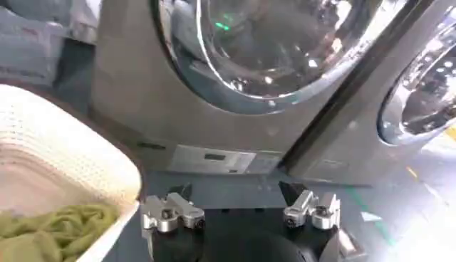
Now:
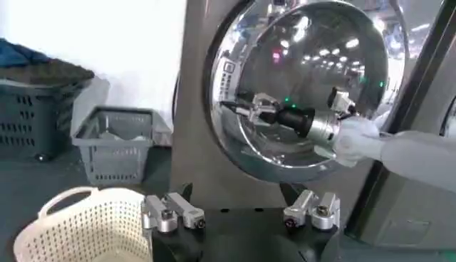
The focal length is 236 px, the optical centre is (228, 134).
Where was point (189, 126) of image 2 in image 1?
[126, 14]
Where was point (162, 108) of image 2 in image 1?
out of view
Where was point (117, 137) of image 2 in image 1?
[13, 14]
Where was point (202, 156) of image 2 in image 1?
[142, 63]
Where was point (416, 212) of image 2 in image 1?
[342, 155]
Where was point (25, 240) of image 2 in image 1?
out of view
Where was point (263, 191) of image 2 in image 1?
[211, 117]
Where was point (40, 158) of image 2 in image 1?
out of view
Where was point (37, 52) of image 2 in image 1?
out of view
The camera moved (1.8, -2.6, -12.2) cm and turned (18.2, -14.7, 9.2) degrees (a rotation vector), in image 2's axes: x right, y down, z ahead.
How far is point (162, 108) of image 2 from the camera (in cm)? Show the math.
Same point in image 1: out of view, so can't triangulate
Depth ~ 119.7 cm
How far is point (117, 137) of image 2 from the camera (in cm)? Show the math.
Same point in image 1: (13, 14)
Lens distortion: small
Corrected for the turn = (13, 14) rotated by (-18.2, 14.7, -9.2) degrees = (108, 132)
Disparity in x = 108 - 117 = -9 px, too small to triangulate
Depth ~ 113.4 cm
